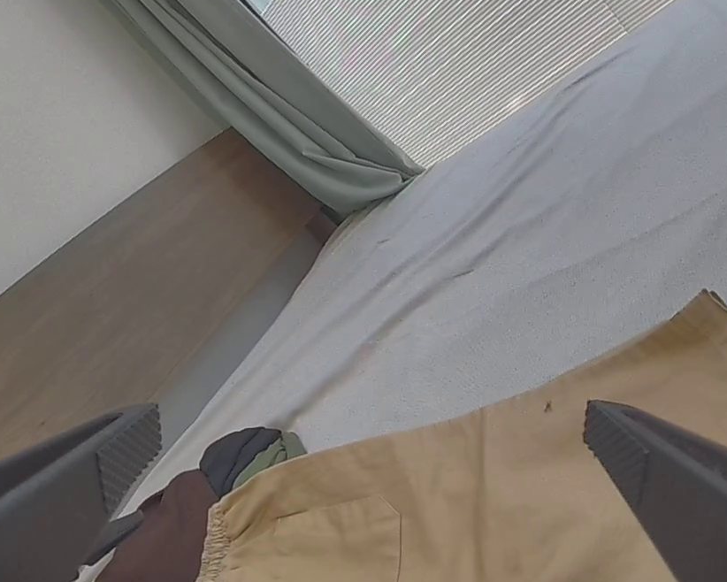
> What depth would a depth sensor at the camera report for point [168, 289]?
106.5 centimeters
> how far point [371, 285] from point [110, 353]
59.9 centimeters
> Work out how far point [118, 255] is from the camera's viewpoint.
101.9 centimeters
